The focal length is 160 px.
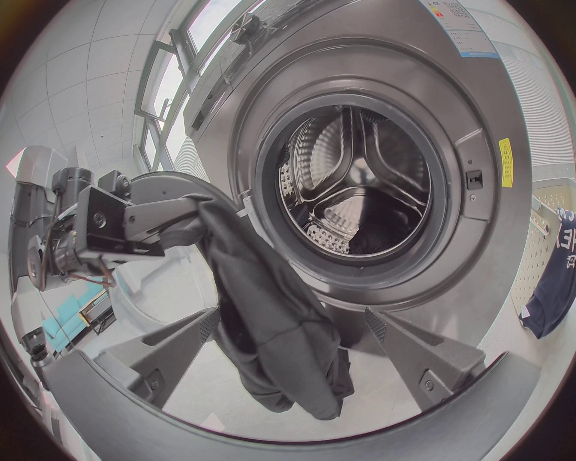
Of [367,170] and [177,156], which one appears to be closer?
[367,170]

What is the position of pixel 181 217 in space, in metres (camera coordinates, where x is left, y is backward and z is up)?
(0.083, -0.108, 0.010)

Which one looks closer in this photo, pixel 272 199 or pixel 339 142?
pixel 272 199

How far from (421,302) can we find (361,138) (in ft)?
1.38

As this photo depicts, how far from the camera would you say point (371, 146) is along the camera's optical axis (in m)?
0.37

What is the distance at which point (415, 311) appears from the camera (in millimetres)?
214

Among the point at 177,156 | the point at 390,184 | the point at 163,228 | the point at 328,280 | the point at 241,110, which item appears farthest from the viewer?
the point at 177,156

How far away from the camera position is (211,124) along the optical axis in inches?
10.77

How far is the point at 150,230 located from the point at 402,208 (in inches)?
21.80

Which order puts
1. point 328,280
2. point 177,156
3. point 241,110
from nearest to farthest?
point 241,110
point 328,280
point 177,156

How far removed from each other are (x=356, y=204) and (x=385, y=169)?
0.473ft

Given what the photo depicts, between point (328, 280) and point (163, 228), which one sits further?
point (328, 280)

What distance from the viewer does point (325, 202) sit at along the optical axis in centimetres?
55.6

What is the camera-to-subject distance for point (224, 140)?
0.915 ft

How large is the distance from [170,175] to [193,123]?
146 millimetres

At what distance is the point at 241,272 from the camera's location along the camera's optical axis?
3.69 inches

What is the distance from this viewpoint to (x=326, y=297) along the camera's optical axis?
33.6cm

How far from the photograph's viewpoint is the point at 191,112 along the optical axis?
28.1cm

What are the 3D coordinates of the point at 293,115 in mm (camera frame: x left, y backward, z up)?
(-8, -189, 161)

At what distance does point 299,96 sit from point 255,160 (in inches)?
5.22

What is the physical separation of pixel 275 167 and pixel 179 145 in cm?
223.6

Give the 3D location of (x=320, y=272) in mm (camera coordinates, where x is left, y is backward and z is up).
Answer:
(-68, -315, -87)

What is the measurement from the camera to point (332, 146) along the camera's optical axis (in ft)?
1.46
